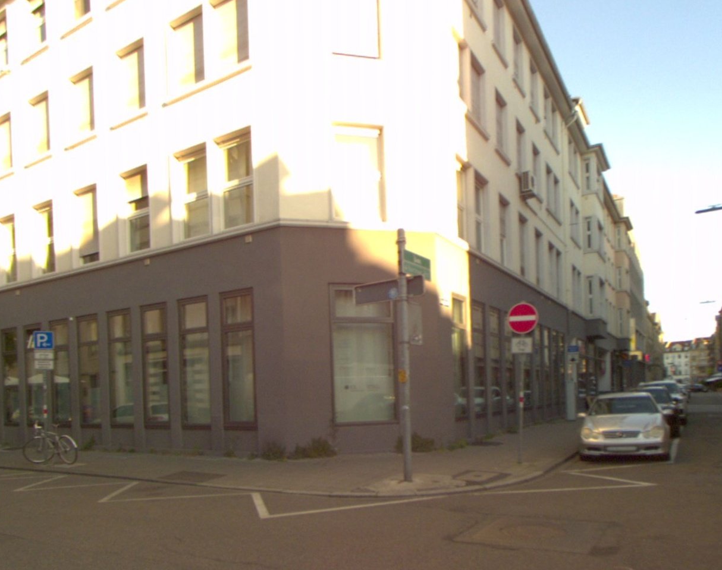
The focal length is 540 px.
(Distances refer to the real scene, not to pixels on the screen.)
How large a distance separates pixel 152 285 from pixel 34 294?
556 centimetres

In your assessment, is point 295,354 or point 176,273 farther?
point 176,273

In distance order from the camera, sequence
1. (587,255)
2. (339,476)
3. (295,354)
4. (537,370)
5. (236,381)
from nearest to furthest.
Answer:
(339,476)
(295,354)
(236,381)
(537,370)
(587,255)

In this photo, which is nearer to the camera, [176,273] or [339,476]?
[339,476]

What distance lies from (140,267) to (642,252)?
6574cm

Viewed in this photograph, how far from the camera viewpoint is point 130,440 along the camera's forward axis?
556 inches

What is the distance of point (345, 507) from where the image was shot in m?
7.66

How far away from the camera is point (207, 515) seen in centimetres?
717

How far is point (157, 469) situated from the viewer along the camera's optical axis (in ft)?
37.8

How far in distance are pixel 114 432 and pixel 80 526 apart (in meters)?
8.48

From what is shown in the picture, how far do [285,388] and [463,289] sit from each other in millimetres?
5459

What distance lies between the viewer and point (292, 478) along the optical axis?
32.1 ft

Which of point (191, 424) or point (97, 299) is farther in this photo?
point (97, 299)

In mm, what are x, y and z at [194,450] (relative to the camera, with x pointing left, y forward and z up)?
(4080, 12777, -4044)

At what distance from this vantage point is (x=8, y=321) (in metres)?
17.8

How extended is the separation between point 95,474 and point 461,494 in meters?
8.26

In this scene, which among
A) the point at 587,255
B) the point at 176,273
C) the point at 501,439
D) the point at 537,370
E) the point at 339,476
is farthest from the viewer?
the point at 587,255

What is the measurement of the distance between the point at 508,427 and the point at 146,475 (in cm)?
1083

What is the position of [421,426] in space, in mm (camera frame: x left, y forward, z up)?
(-1392, 12032, -3244)

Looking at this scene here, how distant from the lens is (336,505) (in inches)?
305

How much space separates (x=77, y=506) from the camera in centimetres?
807

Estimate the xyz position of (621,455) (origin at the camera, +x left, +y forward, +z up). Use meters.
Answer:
(-5.07, 10.04, -3.30)

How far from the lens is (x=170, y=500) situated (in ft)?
27.6
